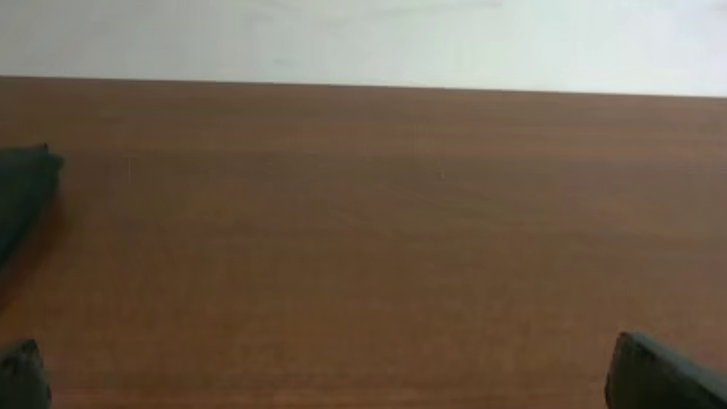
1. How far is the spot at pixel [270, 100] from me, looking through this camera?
23.0 in
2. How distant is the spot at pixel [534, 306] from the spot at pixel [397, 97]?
12.3 in
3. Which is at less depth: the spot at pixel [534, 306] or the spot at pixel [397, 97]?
the spot at pixel [534, 306]
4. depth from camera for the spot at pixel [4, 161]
15.1 in
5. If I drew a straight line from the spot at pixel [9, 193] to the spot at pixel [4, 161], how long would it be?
1.4 in
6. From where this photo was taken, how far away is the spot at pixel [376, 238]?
16.0 in
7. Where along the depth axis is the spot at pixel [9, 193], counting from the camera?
14.2 in
